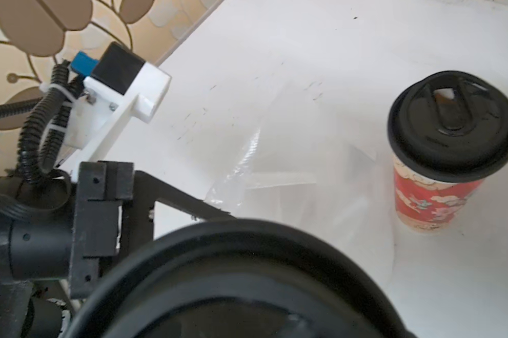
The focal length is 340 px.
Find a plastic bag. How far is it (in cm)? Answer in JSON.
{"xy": [304, 181], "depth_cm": 46.8}
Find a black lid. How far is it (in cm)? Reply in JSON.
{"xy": [454, 128], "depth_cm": 25.4}
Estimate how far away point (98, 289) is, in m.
0.073
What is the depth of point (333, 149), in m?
0.478
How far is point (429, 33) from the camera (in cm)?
51.9
